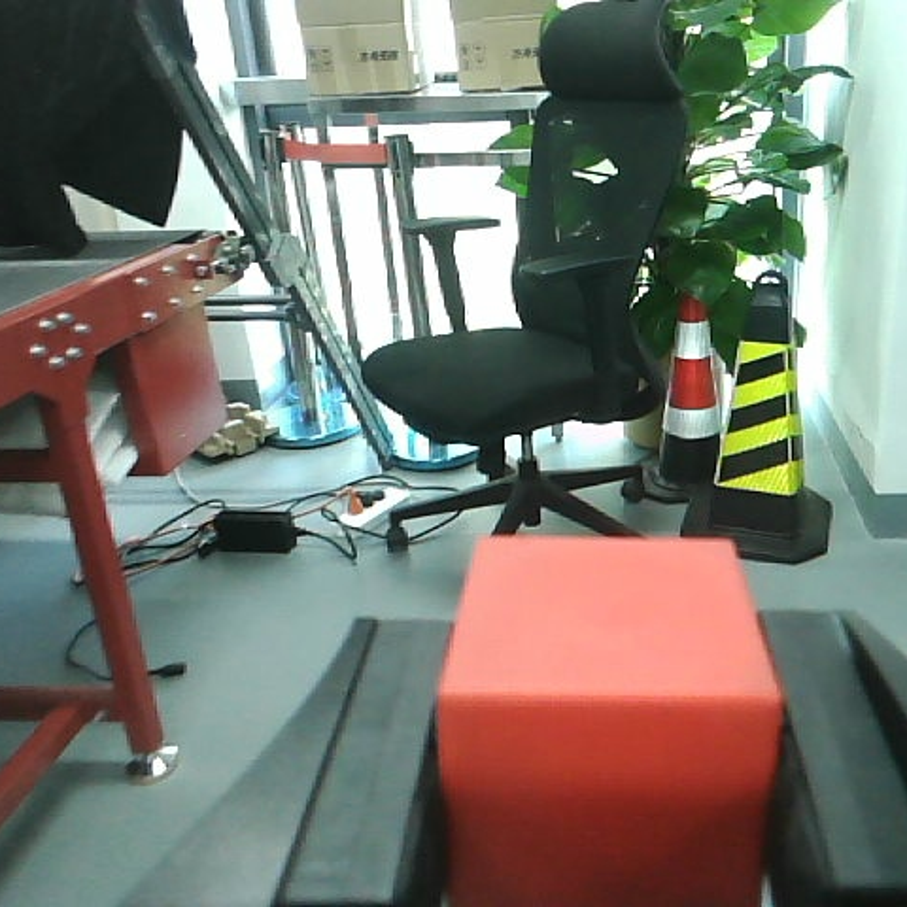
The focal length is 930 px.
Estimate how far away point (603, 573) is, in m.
0.096
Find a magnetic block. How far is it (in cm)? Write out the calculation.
Position in the image: (613, 700)
Edge pixels: (439, 721), (781, 721)
Apparent size = 781 − 439 = 342 px
Actual size ≈ 3.0 cm
Distance = focal length × actual size ÷ apparent size = 930 × 3.0 ÷ 342 = 8.2 cm
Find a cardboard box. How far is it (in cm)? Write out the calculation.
Position in the image: (352, 57)
Edge pixels: (306, 62), (414, 56)
Apparent size = √((414 − 306)² + (62 − 56)²) = 108 px
Actual size ≈ 26.0 cm
Distance = focal length × actual size ÷ apparent size = 930 × 26.0 ÷ 108 = 223.9 cm
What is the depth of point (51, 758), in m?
1.355
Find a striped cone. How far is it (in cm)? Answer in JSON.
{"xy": [758, 501], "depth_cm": 200.9}
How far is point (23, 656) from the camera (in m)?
1.781
